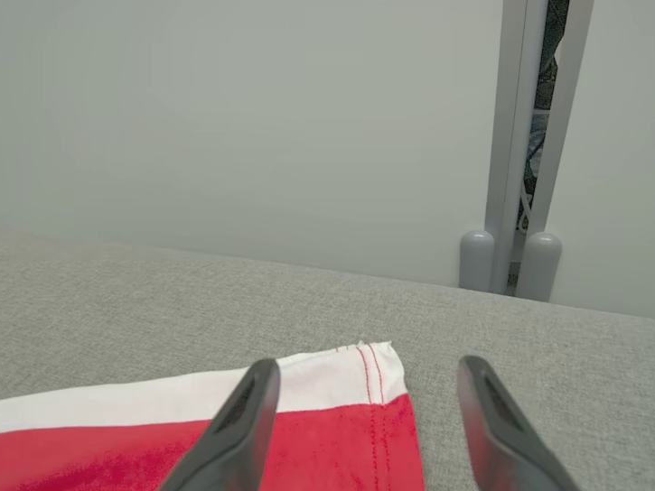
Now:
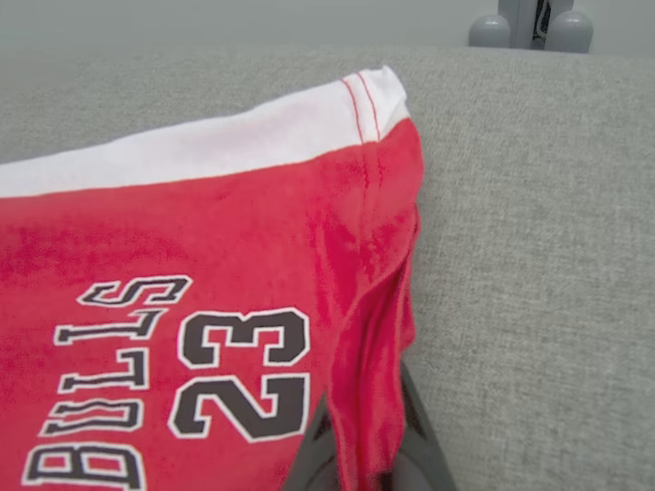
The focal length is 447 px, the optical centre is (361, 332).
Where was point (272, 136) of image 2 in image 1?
[302, 388]
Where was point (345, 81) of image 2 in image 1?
[360, 350]
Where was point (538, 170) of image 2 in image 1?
hidden
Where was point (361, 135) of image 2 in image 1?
[370, 397]
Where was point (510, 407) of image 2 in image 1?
out of view
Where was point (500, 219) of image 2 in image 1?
[470, 473]
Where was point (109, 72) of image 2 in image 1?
[173, 287]
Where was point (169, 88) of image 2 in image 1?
[221, 312]
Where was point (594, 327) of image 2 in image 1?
out of view
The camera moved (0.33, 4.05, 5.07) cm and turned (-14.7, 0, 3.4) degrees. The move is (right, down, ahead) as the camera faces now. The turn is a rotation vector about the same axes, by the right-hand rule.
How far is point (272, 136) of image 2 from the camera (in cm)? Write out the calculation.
Match in image 1: (302, 388)
Lens distortion: small
Without the rotation = (302, 388) rotated by (14.7, 0, -3.4) degrees = (302, 276)
Disparity in y = 276 − 136 = 140 px
Pixels from centre = 276 − 332 = -56 px
Depth = (focal length × move down − pixels from centre × move ahead) ÷ disparity = (447 × 4.05 − (-56) × 5.07) ÷ 140 = (1810.35 − (-283.92)) ÷ 140 = 2094.27 ÷ 140 = 15.0 cm
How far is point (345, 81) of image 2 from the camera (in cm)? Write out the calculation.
Match in image 1: (360, 350)
Lens distortion: small
Without the rotation = (360, 350) rotated by (14.7, 0, -3.4) degrees = (358, 234)
Disparity in y = 234 − 81 = 153 px
Pixels from centre = 234 − 332 = -98 px
Depth = (focal length × move down − pixels from centre × move ahead) ÷ disparity = (447 × 4.05 − (-98) × 5.07) ÷ 153 = (1810.35 − (-496.86)) ÷ 153 = 2307.21 ÷ 153 = 15.1 cm
